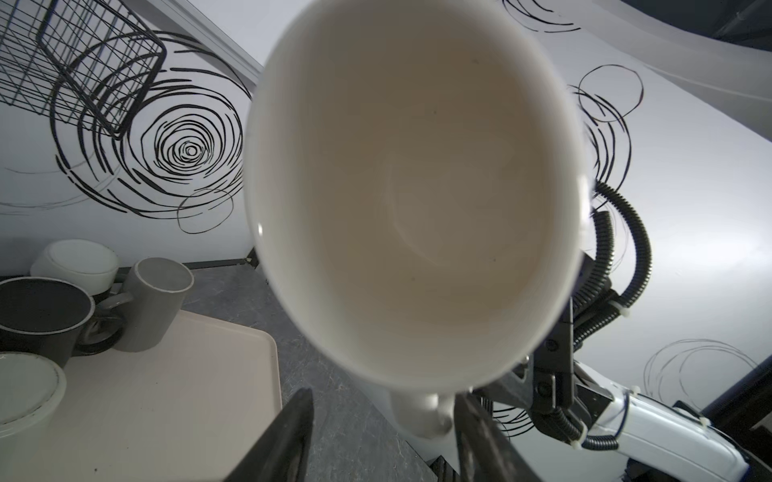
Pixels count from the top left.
Question: gripper to the beige tray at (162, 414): go left or go right? Answer in a sentence.
Answer: I'd say left.

Question: How far should the end effector advance along its axis to be level with the black mug? Tell me briefly.
Answer: 0.193 meters in the pointing direction.

Question: The black mug: left or right of the hand? Tell me briefly.
Answer: Hmm, left.

